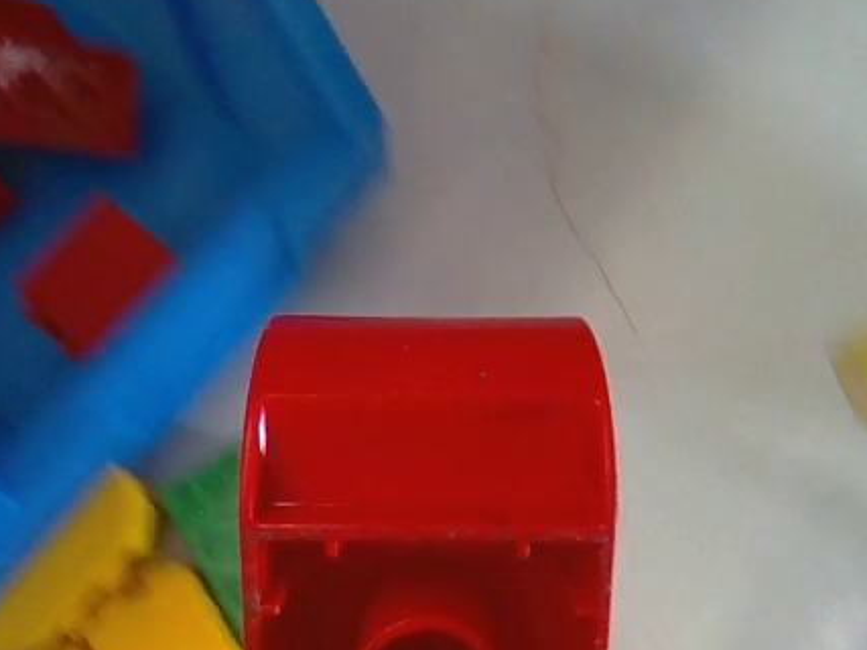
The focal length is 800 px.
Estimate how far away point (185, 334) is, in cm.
22.4
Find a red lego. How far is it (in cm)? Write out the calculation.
Location: (427, 610)
Opposite edges: (244, 609), (609, 615)
Apparent span = sqrt((609 - 244)**2 + (615 - 609)**2) = 365 px
Real span ~ 3.2 cm
Distance = focal length * real span / apparent span = 800 * 3.2 / 365 = 7.0 cm
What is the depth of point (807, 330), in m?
0.27
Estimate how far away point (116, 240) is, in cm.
23.7
